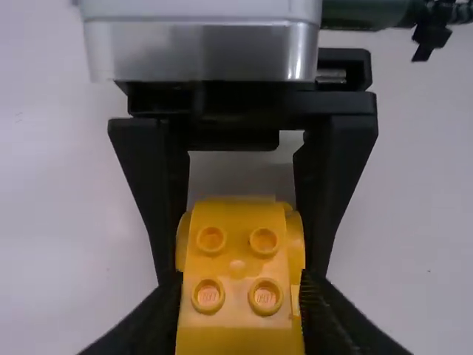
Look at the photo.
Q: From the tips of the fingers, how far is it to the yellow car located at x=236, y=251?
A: Approximately 1.4 centimeters.
